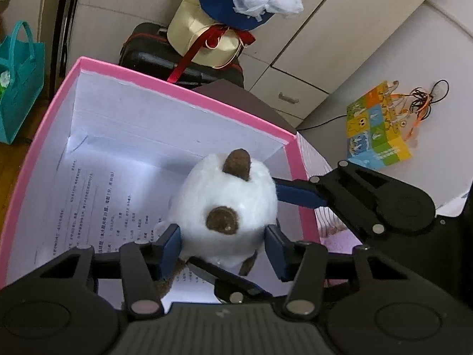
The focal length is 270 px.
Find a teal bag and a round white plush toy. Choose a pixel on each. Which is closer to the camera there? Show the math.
Teal bag: pixel (1, 91), depth ≈ 54.2 cm
Round white plush toy: pixel (228, 198), depth ≈ 14.5 cm
Comparison: 14.5 < 54.2
Answer: round white plush toy
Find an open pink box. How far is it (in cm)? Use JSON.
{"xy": [179, 112], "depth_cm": 21.5}
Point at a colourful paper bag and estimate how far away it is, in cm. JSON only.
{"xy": [378, 130], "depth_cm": 71.2}
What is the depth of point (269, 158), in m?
0.27
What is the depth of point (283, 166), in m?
0.25
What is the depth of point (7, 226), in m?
0.09
